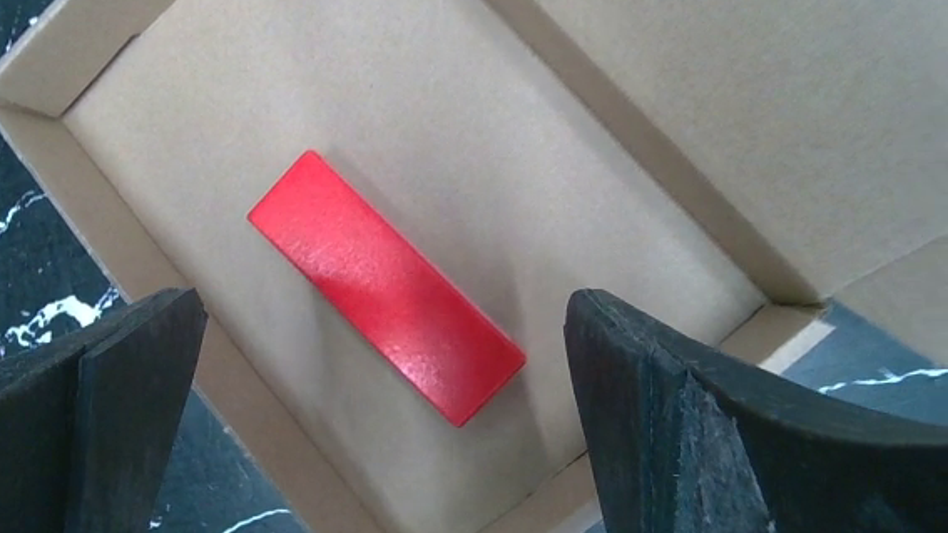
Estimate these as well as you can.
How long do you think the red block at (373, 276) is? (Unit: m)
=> 0.085m
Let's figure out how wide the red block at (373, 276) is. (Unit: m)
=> 0.027m
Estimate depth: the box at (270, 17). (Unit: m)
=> 0.210m
